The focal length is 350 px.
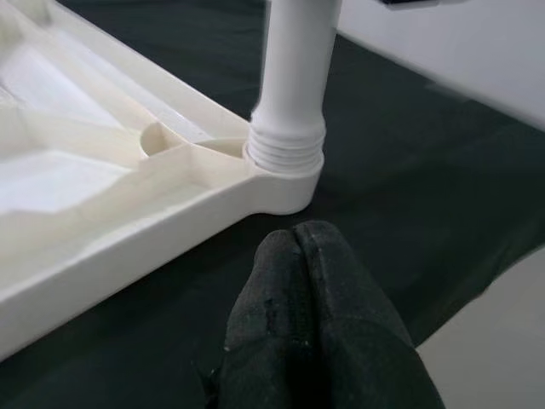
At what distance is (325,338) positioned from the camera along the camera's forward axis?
6.0 centimetres

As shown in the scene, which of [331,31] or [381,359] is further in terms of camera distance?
[331,31]

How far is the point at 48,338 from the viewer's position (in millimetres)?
164

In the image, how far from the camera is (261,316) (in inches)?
2.52

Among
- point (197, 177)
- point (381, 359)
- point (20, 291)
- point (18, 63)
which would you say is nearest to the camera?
point (381, 359)

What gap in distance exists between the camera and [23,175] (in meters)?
0.239

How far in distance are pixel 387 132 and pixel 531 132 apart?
206 mm

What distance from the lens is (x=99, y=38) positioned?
371mm

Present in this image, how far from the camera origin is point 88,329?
0.170 metres

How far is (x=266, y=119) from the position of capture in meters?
0.210

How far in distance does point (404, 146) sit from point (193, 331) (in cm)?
27.3

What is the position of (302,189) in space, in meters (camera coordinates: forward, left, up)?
(0.230, -0.019, 0.009)

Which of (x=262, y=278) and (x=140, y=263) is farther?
(x=140, y=263)

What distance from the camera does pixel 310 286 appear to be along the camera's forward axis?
0.071 metres

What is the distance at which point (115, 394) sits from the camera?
15.1cm

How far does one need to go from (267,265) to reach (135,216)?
159 mm

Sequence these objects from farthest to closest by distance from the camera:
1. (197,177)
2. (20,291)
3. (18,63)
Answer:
(18,63) → (197,177) → (20,291)

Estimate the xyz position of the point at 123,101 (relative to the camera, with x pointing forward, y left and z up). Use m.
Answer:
(0.289, 0.126, 0.085)

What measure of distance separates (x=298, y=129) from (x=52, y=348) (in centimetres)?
17.1

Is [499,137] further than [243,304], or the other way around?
[499,137]

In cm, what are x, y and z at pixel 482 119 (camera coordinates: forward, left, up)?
(43.4, -26.4, 10.5)

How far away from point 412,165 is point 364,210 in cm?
9.7

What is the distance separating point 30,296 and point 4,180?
12.9cm
